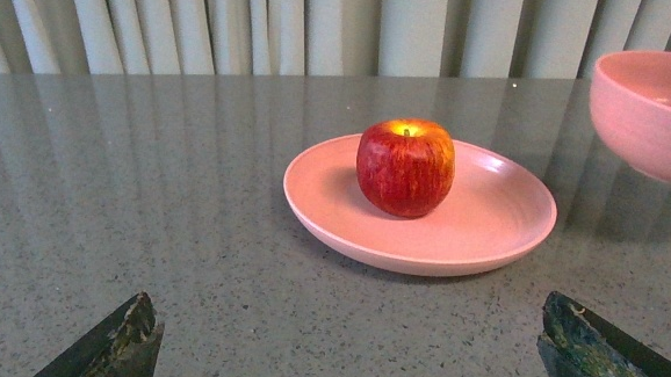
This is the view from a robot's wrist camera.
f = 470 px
Operator: How wide is the apple, for grasping purposes? A rough figure will do.
Robot: Maybe 7 centimeters.
Operator: Where along the depth axis is the bowl, counting from the camera? A rough figure will do.
Robot: About 29 centimeters.
Operator: Any idea how far the bowl seen at (615, 84) is from the apple seen at (404, 154)? A rough figure will do.
Robot: My estimate is 14 centimeters.
